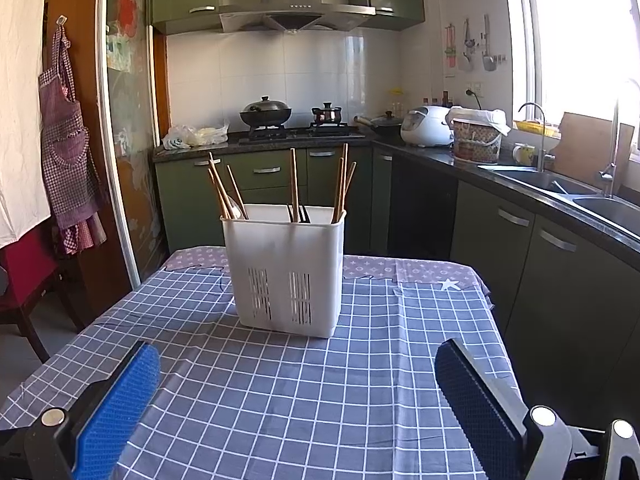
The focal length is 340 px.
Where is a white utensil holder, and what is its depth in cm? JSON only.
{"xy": [284, 270], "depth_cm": 39.9}
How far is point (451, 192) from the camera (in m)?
1.159
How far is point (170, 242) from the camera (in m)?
1.986
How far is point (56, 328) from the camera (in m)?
1.553
